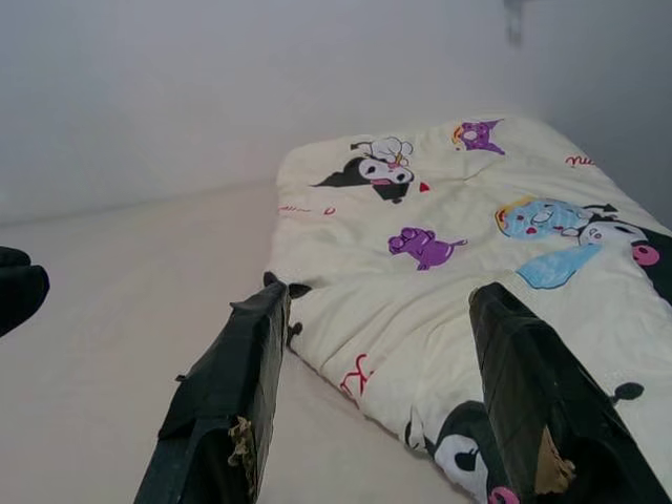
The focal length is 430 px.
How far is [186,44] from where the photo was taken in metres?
0.89

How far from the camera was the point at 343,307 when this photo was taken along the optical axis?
52.0 centimetres

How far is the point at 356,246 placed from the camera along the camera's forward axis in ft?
2.21

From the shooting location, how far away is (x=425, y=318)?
0.47 meters

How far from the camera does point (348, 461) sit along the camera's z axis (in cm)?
44.4

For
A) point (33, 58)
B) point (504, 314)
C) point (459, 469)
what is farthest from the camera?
point (33, 58)

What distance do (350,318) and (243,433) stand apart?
0.45 metres

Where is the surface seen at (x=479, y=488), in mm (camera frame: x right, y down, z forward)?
(119, 200, 350)

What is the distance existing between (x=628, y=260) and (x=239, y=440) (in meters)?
0.48

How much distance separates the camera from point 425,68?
0.91 meters

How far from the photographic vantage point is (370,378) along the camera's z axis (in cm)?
45.9

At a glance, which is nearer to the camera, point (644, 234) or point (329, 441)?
point (329, 441)

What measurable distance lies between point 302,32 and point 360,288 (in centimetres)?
61.5

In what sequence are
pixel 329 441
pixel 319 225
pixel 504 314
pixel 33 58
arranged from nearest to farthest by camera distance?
pixel 504 314, pixel 329 441, pixel 319 225, pixel 33 58

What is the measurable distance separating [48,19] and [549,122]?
3.619 feet

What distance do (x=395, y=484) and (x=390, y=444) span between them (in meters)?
0.04

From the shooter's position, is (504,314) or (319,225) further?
(319,225)

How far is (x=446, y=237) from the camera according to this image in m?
0.66

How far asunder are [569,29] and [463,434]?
875 mm

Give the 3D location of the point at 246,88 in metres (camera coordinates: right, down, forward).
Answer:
(-0.199, -0.353, 0.939)

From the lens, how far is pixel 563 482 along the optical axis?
64 millimetres

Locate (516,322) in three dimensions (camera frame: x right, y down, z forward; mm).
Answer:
(36, 15, 84)

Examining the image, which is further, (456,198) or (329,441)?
(456,198)
